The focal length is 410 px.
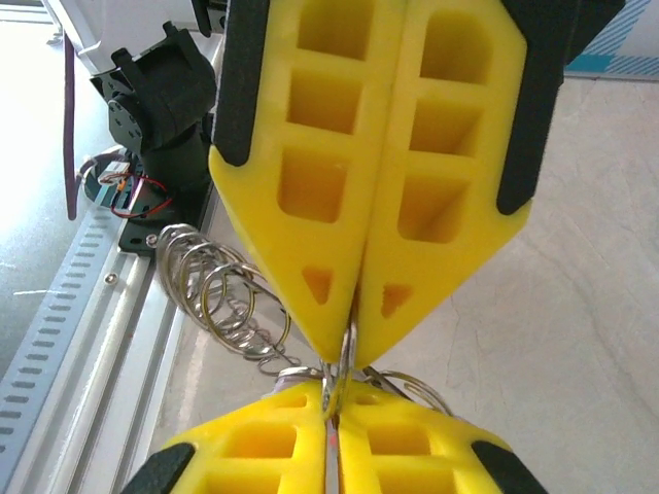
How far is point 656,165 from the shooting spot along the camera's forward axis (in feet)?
1.50

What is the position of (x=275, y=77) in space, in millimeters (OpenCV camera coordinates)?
(-7, -25, 59)

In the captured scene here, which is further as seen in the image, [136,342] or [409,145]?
[136,342]

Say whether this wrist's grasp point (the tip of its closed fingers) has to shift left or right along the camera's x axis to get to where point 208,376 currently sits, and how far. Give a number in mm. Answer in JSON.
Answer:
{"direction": "left", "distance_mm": 93}

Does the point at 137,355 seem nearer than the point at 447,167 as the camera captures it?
No

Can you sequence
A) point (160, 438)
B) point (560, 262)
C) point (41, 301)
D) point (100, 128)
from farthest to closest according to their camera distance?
point (100, 128) > point (560, 262) > point (41, 301) > point (160, 438)

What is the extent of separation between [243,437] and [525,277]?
0.36 meters

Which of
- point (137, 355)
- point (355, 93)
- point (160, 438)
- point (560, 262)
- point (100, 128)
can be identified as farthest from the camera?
point (100, 128)

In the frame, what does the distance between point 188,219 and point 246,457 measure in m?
0.35

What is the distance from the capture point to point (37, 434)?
291mm

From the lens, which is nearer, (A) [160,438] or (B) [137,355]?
(A) [160,438]

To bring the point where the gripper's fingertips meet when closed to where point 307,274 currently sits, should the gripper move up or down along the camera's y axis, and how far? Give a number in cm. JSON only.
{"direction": "up", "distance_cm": 3.1}

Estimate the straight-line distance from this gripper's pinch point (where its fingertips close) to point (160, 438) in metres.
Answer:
0.26

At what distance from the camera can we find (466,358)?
0.33m

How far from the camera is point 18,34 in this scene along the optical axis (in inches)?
23.05

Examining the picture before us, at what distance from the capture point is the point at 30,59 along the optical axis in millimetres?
551

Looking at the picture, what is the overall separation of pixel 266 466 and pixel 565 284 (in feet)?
1.27

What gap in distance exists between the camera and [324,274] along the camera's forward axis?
6.3cm

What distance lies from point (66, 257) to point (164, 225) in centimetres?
9.3

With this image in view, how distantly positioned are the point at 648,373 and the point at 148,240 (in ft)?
1.45

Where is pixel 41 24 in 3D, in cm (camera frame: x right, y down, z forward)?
(-42.4, -33.6, 60.1)

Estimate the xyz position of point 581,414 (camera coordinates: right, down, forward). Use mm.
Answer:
(196, 127, 306)

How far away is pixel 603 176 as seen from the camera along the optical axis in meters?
0.45

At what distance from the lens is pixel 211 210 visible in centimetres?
40.8

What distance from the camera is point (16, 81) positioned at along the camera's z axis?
523 millimetres

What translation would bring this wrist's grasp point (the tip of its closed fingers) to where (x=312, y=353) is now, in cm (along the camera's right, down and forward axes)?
(-1.1, 5.0, 23.5)

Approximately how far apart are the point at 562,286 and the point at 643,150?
0.24 metres
